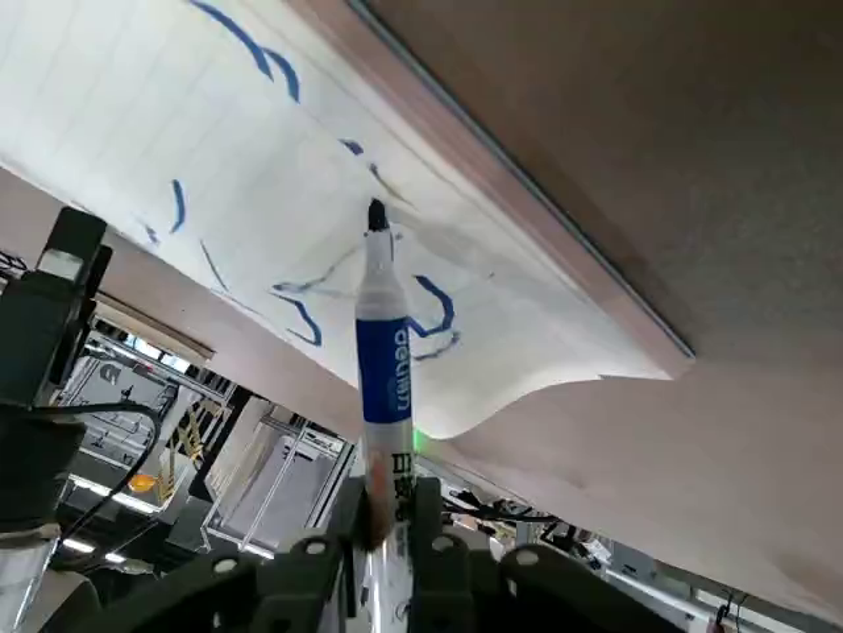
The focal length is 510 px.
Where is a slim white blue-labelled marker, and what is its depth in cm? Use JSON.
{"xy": [382, 303], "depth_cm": 12.1}
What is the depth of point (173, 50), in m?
0.108
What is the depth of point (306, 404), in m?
0.931
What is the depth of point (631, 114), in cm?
8.6
